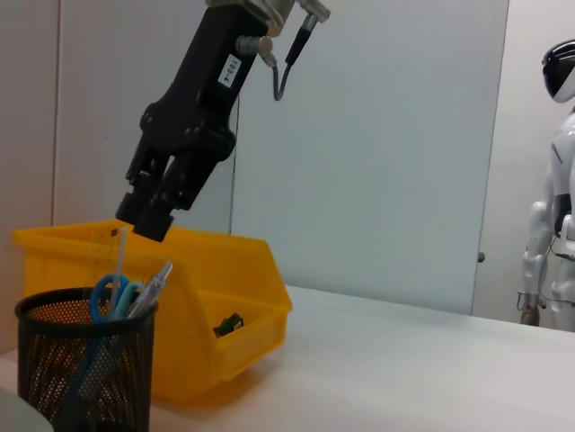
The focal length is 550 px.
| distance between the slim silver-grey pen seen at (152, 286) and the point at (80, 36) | 13.5 inches |
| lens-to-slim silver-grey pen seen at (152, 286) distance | 13.4 inches |
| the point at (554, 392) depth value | 20.8 inches |
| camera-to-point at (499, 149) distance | 91.3 inches |
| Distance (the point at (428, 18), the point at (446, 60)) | 2.6 inches |
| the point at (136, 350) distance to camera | 12.9 inches |
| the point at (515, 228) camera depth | 91.2 inches |
